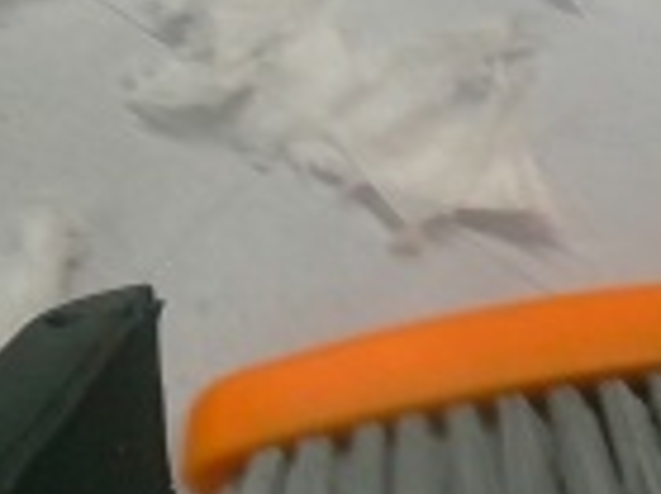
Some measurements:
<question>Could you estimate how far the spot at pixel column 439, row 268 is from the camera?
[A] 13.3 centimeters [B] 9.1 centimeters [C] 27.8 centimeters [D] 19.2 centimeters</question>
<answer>D</answer>
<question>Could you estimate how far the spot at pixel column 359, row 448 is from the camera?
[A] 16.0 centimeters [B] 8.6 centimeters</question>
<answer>A</answer>
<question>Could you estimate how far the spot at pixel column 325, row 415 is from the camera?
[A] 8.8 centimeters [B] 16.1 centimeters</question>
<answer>B</answer>
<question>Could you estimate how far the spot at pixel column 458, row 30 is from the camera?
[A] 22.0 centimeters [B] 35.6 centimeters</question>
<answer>A</answer>
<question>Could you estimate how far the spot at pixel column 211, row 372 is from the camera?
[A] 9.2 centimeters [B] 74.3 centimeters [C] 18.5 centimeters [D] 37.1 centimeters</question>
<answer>C</answer>
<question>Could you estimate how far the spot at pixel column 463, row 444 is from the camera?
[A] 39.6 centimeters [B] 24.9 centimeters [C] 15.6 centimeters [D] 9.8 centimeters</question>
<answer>C</answer>
